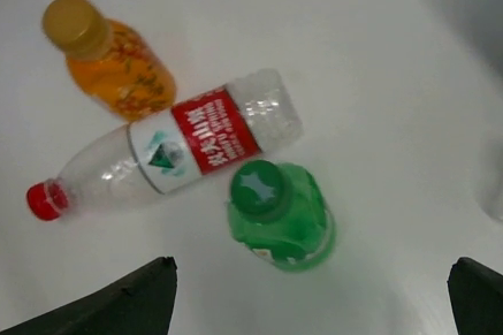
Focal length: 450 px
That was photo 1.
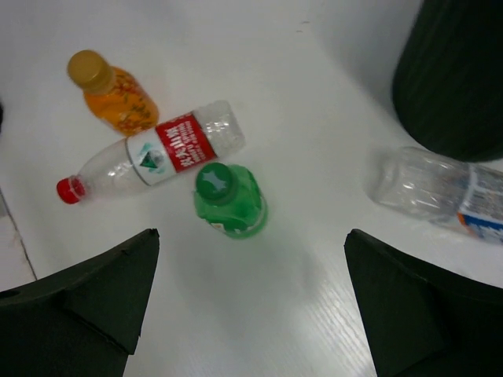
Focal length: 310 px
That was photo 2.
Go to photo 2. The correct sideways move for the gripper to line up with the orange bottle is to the left.
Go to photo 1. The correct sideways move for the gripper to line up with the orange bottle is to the left.
